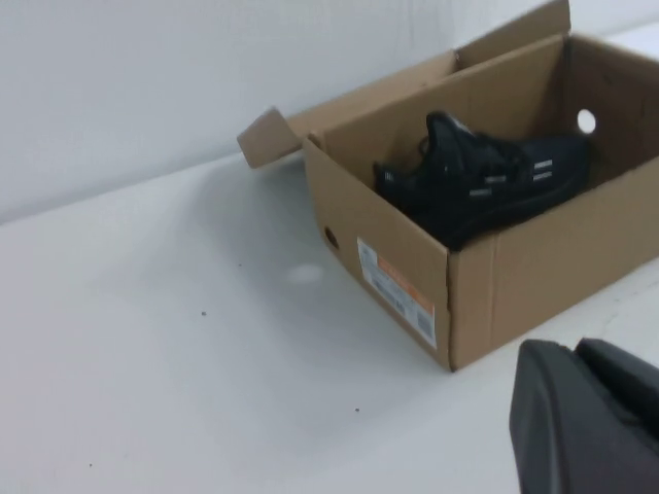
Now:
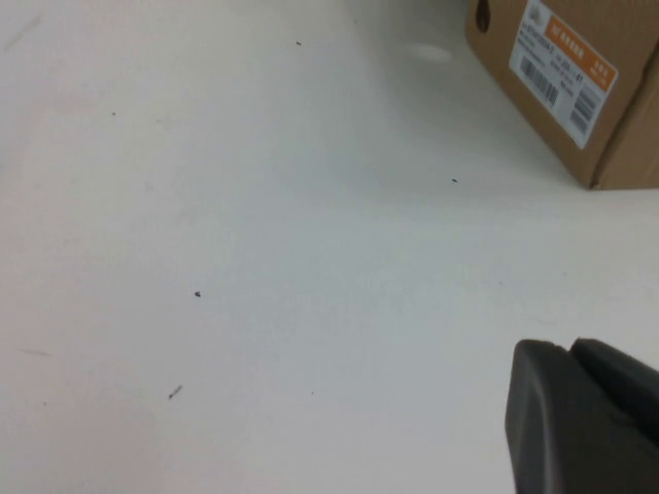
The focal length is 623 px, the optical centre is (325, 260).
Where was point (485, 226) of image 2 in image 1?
[389, 447]
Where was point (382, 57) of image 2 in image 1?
[271, 297]
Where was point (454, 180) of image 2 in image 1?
[356, 408]
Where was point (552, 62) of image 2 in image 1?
[391, 286]
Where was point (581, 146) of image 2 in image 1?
[434, 347]
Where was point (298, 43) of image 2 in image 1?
[203, 313]
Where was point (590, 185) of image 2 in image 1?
[451, 370]
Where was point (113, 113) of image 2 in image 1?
[89, 458]
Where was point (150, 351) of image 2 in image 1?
out of view
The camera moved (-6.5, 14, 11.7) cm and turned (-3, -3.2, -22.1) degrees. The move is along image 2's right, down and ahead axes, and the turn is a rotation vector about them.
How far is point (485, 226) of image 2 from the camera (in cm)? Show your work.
Match in image 1: (389, 447)
Lens distortion: small
With the camera's turn undone = (389, 447) rotated by (3, 3.2, 22.1) degrees = (354, 430)
Disparity in y = 430 - 226 = 204 px
Pixels from centre = 430 - 260 = 170 px
Depth = (focal length × move down - pixels from centre × move ahead) / disparity = (623 × 14 - 170 × 11.7) / 204 = (8722 - 1989) / 204 = 6733 / 204 = 33.0 cm
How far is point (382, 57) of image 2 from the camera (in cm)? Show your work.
Match in image 1: (271, 297)
Lens distortion: small
With the camera's turn undone = (271, 297) rotated by (3, 3.2, 22.1) degrees = (301, 249)
Disparity in y = 249 - 57 = 192 px
Pixels from centre = 249 - 260 = -11 px
Depth = (focal length × move down - pixels from centre × move ahead) / disparity = (623 × 14 - (-11) × 11.7) / 192 = (8722 - (-128.7)) / 192 = 8850.7 / 192 = 46.1 cm
